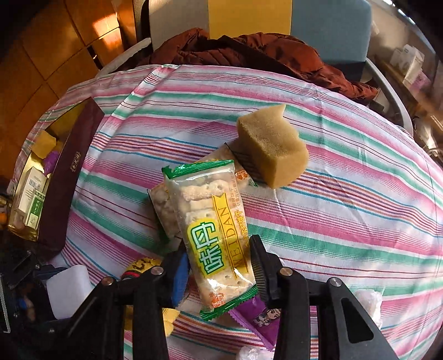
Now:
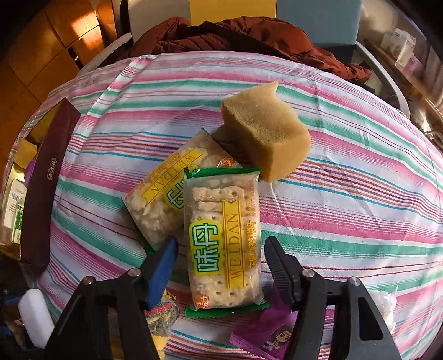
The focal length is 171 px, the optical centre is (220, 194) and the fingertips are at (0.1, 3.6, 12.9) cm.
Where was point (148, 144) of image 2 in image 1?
[172, 149]
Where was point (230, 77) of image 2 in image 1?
[245, 94]
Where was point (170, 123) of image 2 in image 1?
[192, 132]
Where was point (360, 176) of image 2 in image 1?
[354, 188]
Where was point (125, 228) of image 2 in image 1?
[145, 218]
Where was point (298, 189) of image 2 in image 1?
[297, 196]
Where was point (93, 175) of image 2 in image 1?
[118, 171]
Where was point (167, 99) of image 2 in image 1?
[188, 109]
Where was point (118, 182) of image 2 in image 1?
[143, 179]
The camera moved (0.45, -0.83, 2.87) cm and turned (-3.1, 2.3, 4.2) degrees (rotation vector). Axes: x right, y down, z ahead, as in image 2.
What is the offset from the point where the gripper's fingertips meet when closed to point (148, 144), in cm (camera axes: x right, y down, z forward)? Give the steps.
In image 1: (172, 149)
Lens distortion: too large to triangulate
Estimated depth: about 16.5 cm
Right of the camera: about -7.6 cm
Down from the camera: about -5.2 cm
From the fingertips = (right, down, depth) - fingertips = (-7.6, -5.2, 16.5) - (0.1, 3.6, 12.9) = (-7.7, -8.8, 3.6) cm
Between the fingers? no
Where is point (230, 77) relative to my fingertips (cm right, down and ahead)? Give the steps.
In image 1: (245, 94)
Lens distortion: too large to triangulate
Estimated depth: about 19.5 cm
Right of the camera: about 1.3 cm
Down from the camera: about -16.1 cm
From the fingertips = (right, down, depth) - fingertips = (1.3, -16.1, 19.5) - (0.1, 3.6, 12.9) = (1.2, -19.7, 6.6) cm
Between the fingers? no
